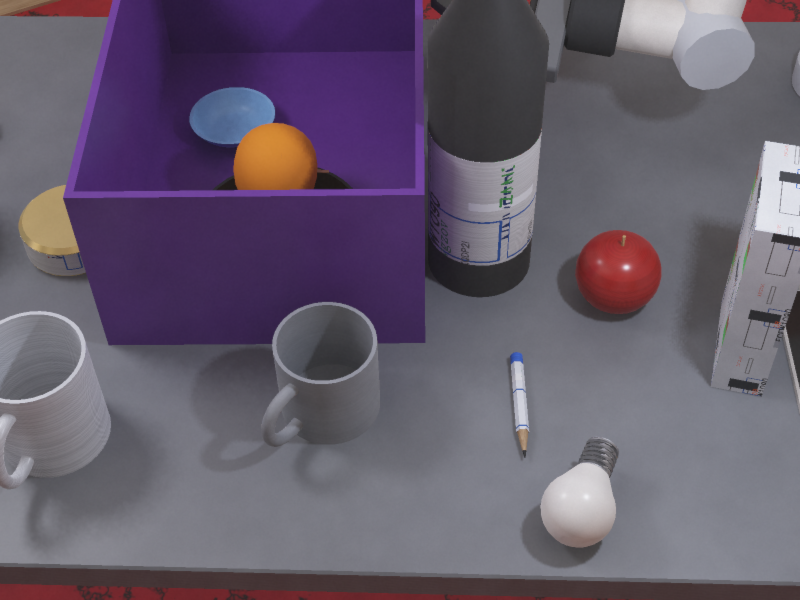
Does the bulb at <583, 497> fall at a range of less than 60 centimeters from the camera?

No

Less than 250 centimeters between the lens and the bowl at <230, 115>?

Yes

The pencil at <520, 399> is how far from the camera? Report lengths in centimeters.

98.4

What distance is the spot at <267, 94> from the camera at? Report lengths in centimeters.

123.5

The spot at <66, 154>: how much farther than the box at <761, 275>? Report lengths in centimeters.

29.5

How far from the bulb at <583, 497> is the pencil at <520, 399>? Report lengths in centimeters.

12.8

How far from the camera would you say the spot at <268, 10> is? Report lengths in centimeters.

123.8

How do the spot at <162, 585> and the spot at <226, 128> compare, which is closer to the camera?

spot at <162, 585>

